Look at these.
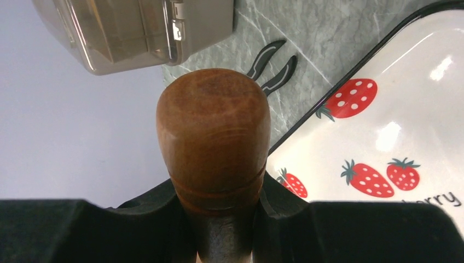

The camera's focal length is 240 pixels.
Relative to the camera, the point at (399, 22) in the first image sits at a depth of two hundred twelve millimetres.
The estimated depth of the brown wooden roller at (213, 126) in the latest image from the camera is fifty millimetres.
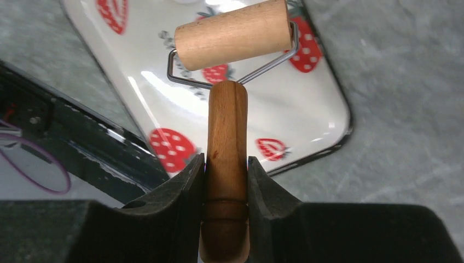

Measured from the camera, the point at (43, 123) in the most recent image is three hundred eighty-two millimetres away.
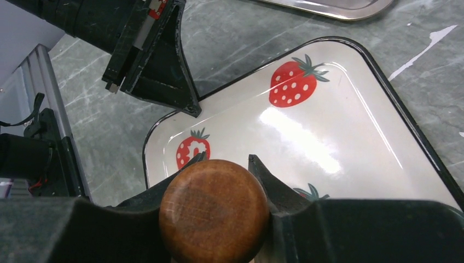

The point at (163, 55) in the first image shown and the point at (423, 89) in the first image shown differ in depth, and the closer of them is the point at (423, 89) in the first image shown.
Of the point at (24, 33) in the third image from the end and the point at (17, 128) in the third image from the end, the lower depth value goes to the point at (24, 33) in the third image from the end.
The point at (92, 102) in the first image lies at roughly five hundred thirty-nine millimetres from the camera.
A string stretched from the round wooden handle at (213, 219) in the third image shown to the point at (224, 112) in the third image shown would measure two hundred thirteen millimetres.
